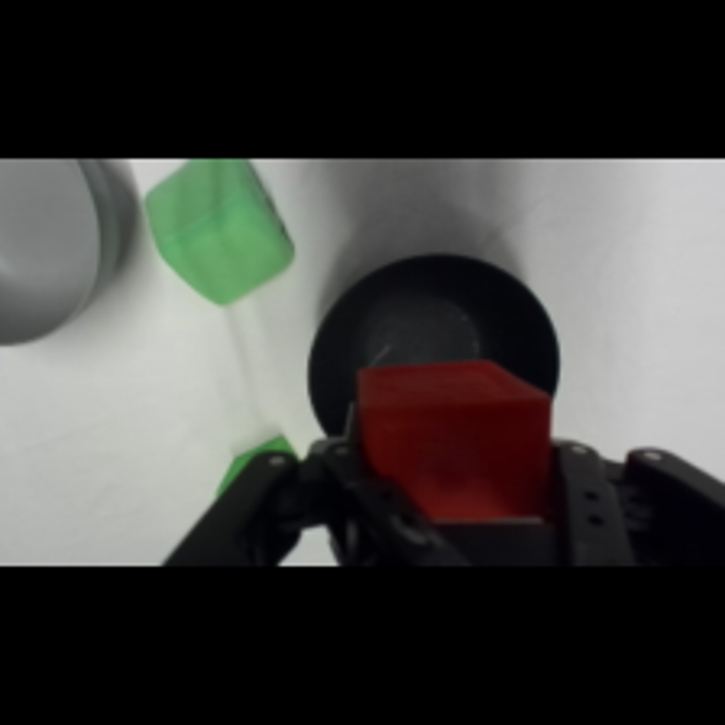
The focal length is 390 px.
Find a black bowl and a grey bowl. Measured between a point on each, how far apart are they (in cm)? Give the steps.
Black bowl: at (344, 341), depth ≈ 30.6 cm
Grey bowl: at (50, 244), depth ≈ 30.9 cm
Offset across the image ≈ 24.5 cm
Depth offset = 30.9 - 30.6 = 0.3 cm
Distance = √(offset across the image² + depth offset²) = √(24.5² + 0.3²) = 24.5 cm
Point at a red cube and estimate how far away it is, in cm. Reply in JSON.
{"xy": [454, 441], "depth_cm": 10.9}
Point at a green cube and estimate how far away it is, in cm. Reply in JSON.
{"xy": [218, 231], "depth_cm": 26.1}
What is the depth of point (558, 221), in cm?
29.2
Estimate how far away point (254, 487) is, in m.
0.10
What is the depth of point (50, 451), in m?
0.38
